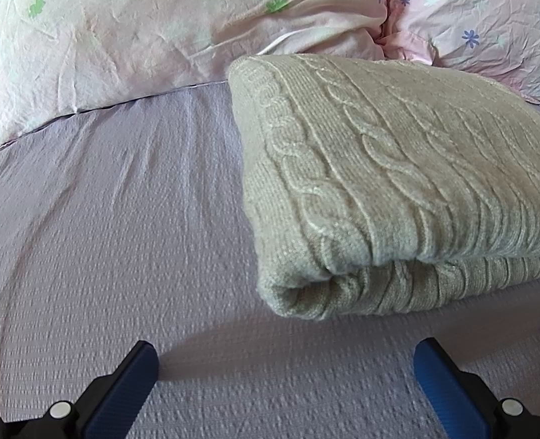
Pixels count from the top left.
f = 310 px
distance camera the lilac bed sheet @ (88, 257) -> 13.8 centimetres.
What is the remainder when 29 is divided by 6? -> The remainder is 5.
Pixel (490, 240) and pixel (221, 215): which of them is farther from the lens? -> Pixel (221, 215).
Of pixel (159, 167) and pixel (484, 143), which has the smaller depth? -> Pixel (484, 143).
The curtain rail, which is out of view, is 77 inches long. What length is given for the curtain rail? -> The curtain rail is given as 77 inches long.
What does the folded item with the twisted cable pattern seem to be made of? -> It seems to be made of soft knitted yarn, such as wool or cotton.
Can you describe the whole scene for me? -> A folded, pale beige knitted item lies on a greyish-lilac sheet, towards the right of the view. Behind it is white fabric with small colourful printed motifs. Two dark gripper fingers reach in from the bottom corners.
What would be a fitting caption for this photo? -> A folded cable-knit garment waits on a bed in front of a robot gripper.
